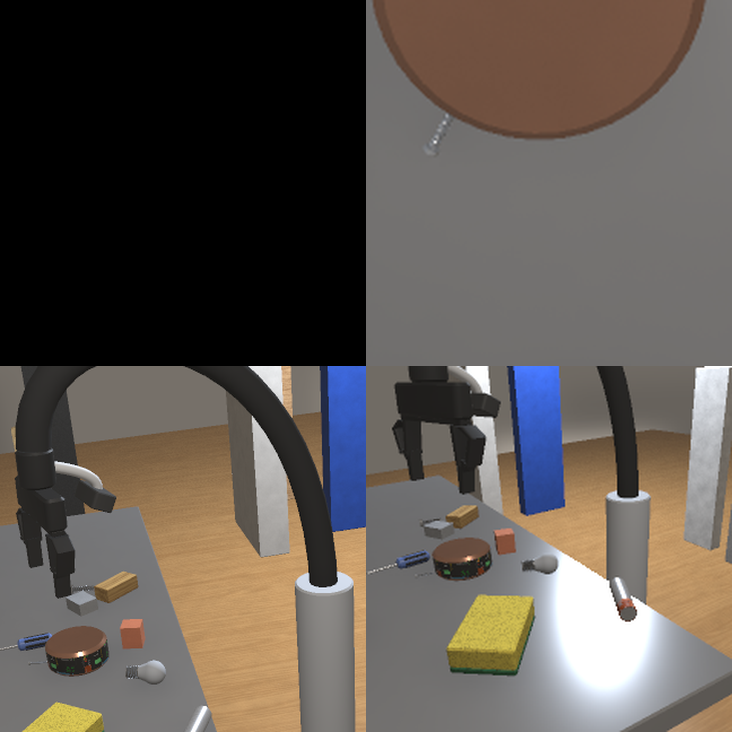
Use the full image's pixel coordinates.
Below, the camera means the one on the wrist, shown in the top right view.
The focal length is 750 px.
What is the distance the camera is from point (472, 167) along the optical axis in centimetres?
24.7

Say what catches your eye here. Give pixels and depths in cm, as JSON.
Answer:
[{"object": "bolt", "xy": [437, 137], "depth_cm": 23.8}]

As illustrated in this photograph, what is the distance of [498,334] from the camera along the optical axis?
282 mm

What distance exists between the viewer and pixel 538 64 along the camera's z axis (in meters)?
0.19

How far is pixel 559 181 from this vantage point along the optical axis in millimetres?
249

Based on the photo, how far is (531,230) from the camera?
0.26 meters
